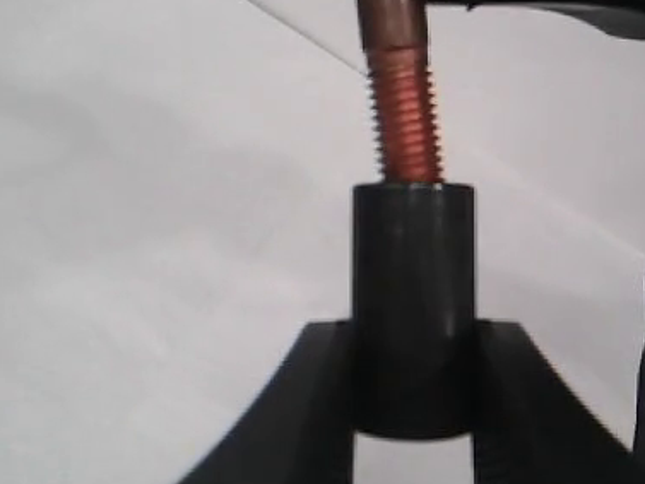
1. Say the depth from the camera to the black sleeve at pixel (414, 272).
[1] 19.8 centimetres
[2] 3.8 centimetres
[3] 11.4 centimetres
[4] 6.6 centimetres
[3]
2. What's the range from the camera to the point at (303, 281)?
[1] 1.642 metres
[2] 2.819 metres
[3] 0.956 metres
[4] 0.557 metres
[4]
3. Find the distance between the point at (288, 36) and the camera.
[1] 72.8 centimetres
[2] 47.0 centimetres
[1]
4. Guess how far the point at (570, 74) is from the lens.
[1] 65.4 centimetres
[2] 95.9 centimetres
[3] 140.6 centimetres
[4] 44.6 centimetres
[1]
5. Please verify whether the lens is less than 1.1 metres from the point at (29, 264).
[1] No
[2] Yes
[2]
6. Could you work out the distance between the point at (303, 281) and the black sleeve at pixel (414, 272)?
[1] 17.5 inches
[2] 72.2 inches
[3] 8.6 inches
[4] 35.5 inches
[1]
